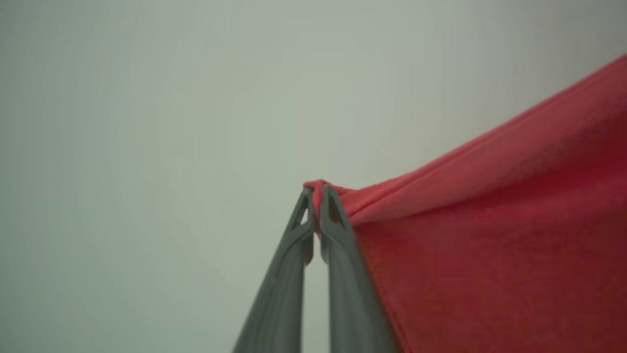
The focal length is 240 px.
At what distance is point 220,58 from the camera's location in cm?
36.2

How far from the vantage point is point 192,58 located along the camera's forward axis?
35.7 cm

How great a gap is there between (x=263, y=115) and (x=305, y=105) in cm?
6.8

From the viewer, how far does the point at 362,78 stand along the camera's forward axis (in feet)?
1.215

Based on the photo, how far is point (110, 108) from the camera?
0.359 meters

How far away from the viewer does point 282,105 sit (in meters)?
0.370

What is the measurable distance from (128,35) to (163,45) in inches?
2.43

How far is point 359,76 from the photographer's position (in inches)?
14.54

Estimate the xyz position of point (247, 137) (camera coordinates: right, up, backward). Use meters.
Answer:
(-0.108, 0.081, -0.378)

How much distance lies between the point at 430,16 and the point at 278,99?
28.1cm

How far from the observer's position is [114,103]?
0.359 m

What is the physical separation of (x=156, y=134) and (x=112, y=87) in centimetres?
10.0

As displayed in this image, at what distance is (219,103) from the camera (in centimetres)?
36.8

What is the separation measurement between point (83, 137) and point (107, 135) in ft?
0.146

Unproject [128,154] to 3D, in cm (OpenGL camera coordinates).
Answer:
(-29.5, 5.3, -36.7)

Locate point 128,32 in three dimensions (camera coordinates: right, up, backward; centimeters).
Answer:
(-28.9, 24.1, -35.1)

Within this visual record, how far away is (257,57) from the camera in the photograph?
0.365 m

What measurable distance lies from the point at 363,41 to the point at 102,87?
1.360 ft
